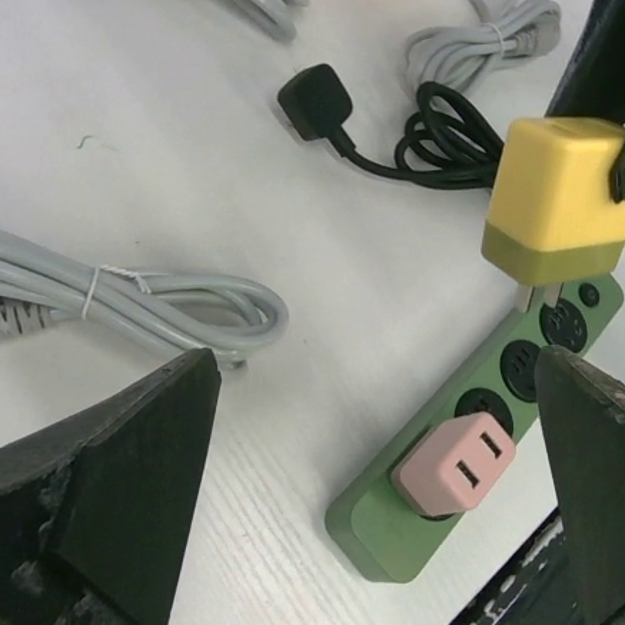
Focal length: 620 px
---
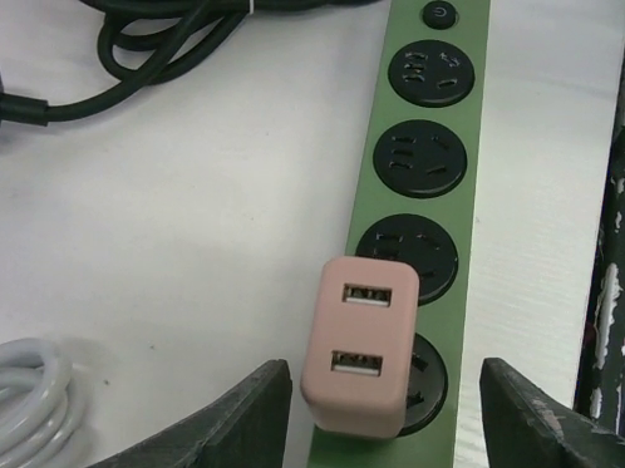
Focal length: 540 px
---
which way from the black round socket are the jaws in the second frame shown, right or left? left
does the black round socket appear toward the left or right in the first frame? right
